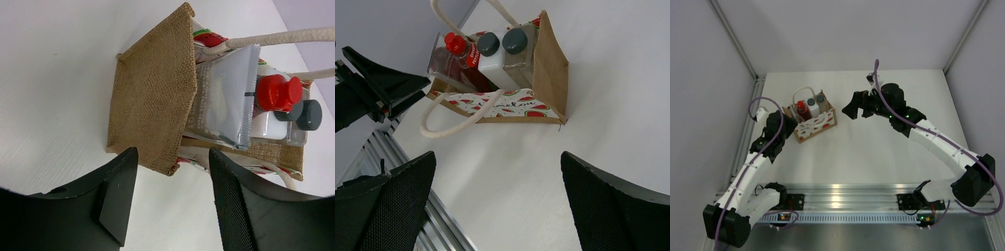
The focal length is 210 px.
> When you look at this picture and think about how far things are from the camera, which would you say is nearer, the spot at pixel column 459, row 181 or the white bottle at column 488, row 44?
It looks like the white bottle at column 488, row 44 is nearer.
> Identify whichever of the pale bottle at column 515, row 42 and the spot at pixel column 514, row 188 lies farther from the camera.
The spot at pixel column 514, row 188 is more distant.
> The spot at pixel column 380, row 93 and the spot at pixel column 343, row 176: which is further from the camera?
The spot at pixel column 343, row 176 is farther.
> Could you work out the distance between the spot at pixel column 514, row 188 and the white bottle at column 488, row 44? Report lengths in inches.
Estimated: 10.8 in.
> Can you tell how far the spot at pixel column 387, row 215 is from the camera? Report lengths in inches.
The spot at pixel column 387, row 215 sits about 3.4 in away.
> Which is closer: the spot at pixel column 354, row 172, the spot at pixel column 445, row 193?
The spot at pixel column 445, row 193, by the look of it.
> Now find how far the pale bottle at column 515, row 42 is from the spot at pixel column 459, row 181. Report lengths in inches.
Just about 13.4 in.
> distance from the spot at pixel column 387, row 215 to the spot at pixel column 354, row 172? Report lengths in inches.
I get 30.7 in.
